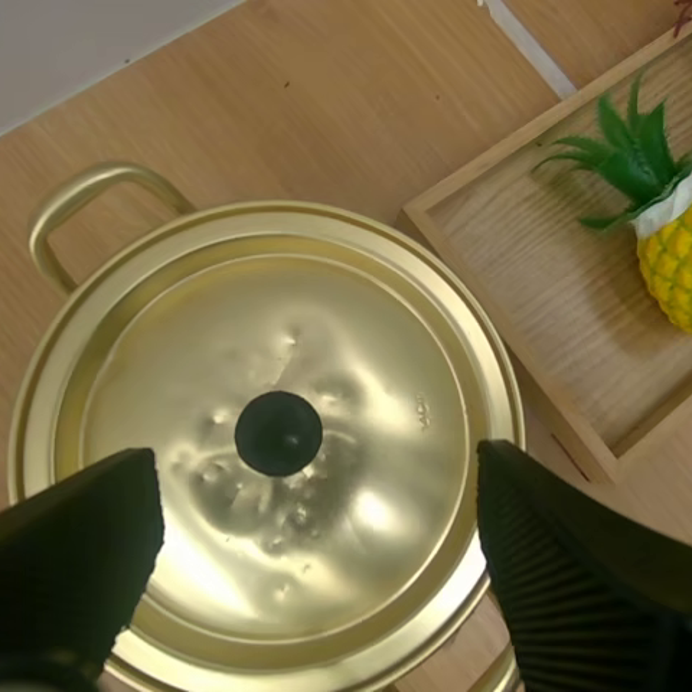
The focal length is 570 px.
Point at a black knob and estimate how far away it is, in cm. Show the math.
Pixel: (277, 431)
Opposite edges: (247, 464), (309, 402)
Size in the image = √((309 - 247)² + (464 - 402)²) = 88 px
Actual size ≈ 2.8 cm
Depth = focal length × actual size / size in the image = 570 × 2.8 / 88 = 18.1 cm
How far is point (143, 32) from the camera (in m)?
0.282
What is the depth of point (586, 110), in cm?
29.9
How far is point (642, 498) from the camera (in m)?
0.275
